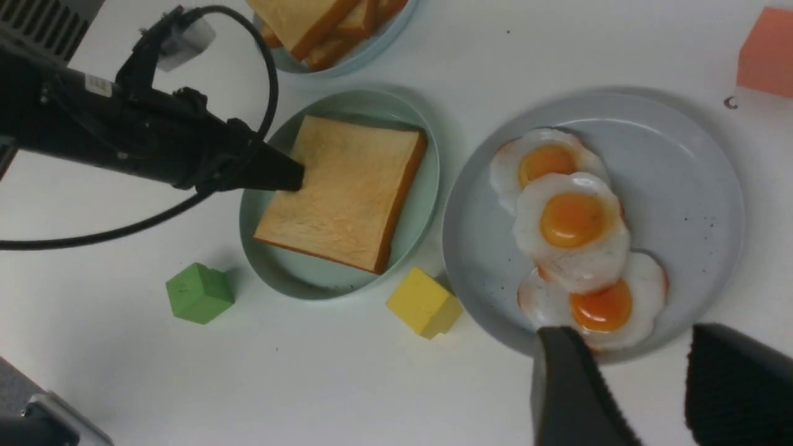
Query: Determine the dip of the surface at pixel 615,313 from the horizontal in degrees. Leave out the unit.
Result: 11
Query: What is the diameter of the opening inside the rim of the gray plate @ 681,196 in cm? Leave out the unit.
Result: 18
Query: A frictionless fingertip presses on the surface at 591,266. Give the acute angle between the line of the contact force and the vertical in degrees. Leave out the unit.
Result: 8
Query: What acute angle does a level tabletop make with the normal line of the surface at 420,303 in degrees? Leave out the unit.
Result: 89
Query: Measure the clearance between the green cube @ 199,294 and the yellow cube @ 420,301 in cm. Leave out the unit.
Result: 17
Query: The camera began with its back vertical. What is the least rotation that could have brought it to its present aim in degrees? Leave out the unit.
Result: 56
